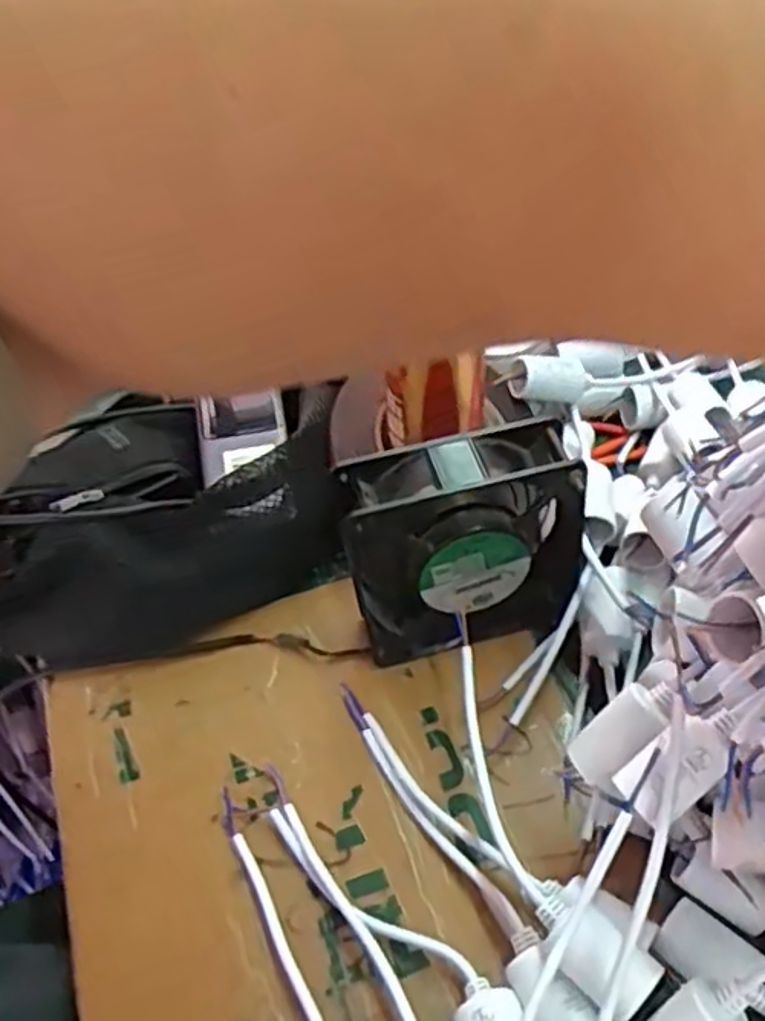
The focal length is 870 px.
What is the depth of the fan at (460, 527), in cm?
45.7
